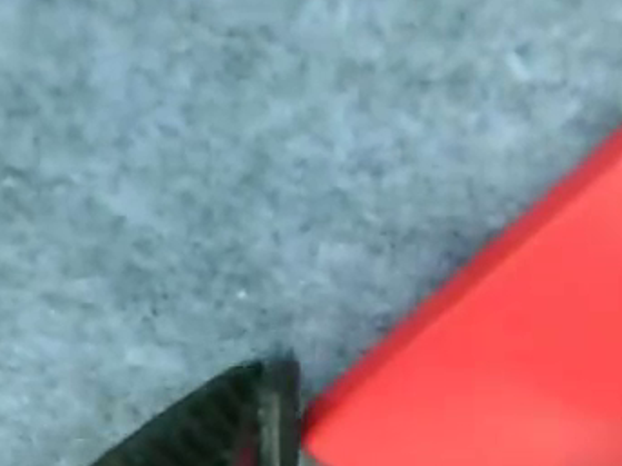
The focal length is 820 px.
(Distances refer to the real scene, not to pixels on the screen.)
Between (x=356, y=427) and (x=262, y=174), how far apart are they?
0.124 feet

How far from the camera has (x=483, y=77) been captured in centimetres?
10.3

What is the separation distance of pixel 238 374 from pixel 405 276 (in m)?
0.03

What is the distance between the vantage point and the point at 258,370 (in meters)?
0.11

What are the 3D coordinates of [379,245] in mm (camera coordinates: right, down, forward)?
(9, 2, 111)

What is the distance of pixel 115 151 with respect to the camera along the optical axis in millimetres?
110

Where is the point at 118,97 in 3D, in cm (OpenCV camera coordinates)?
(-2.5, -1.8, 10.7)

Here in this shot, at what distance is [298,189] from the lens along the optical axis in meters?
0.11

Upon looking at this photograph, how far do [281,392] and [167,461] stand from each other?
0.062 feet

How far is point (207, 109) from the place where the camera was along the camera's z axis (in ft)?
0.35

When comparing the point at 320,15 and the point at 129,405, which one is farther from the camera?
the point at 129,405

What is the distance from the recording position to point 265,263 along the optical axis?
11.3 cm

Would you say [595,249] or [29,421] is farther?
[29,421]

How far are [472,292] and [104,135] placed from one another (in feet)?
0.17

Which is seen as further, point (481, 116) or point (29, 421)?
point (29, 421)

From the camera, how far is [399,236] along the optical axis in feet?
0.36

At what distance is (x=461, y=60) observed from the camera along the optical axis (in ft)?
0.34
